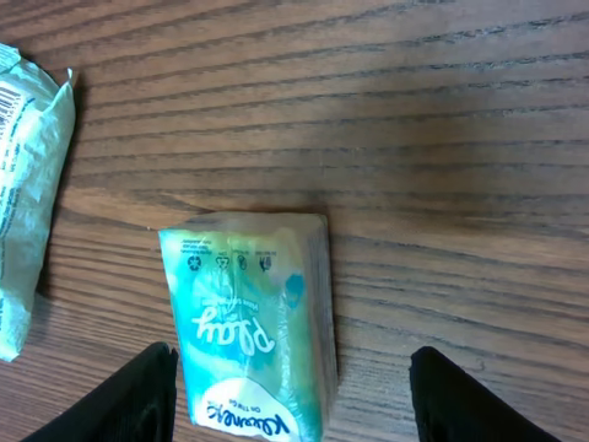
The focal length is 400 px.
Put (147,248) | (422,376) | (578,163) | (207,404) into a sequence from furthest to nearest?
1. (147,248)
2. (207,404)
3. (578,163)
4. (422,376)

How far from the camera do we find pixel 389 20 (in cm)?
11.7

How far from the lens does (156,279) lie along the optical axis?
165 millimetres

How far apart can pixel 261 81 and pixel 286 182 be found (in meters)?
0.035

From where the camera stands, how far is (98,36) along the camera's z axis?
147 millimetres

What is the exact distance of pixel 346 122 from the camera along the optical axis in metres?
0.127

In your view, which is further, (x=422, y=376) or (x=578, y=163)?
(x=578, y=163)

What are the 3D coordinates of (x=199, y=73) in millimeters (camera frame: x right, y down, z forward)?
(-33, -51, 139)

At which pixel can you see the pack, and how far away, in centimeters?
(302, 399), 12.3 centimeters

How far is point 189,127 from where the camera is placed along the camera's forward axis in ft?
0.474

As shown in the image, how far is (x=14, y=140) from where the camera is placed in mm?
140

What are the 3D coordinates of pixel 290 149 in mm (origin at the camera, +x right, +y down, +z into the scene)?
(-1, -24, 135)

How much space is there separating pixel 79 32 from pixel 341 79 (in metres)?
0.102

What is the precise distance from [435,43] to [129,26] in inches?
4.16

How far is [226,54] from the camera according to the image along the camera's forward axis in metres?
0.134

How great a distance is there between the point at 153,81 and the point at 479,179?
0.116 m

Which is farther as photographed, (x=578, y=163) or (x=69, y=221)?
(x=69, y=221)

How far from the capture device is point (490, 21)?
10.9cm
